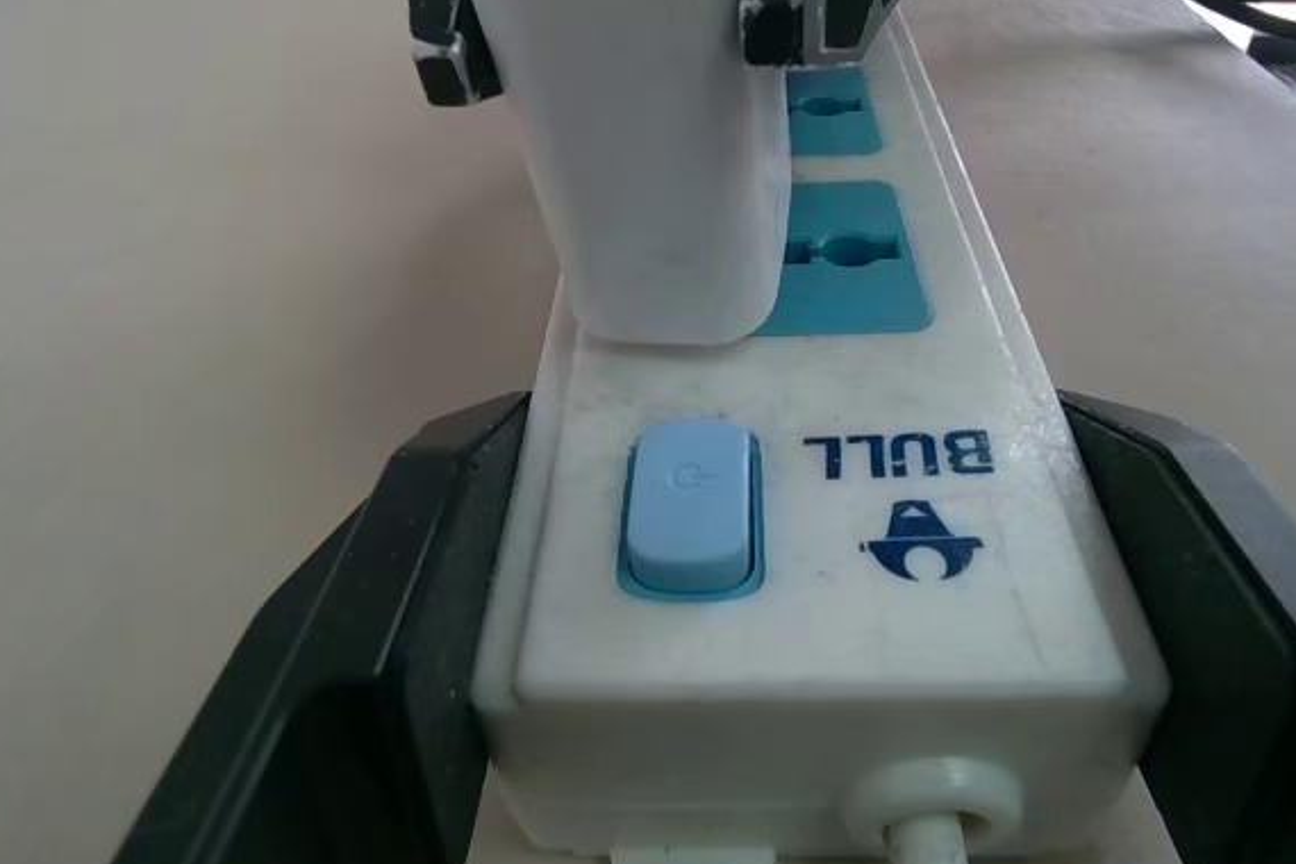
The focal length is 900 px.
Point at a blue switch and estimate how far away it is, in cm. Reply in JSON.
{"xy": [690, 510], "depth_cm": 8.0}
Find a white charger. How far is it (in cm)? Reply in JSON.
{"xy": [642, 103], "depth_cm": 7.4}
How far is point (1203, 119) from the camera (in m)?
0.198
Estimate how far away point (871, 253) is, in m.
0.119
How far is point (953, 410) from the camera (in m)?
0.093
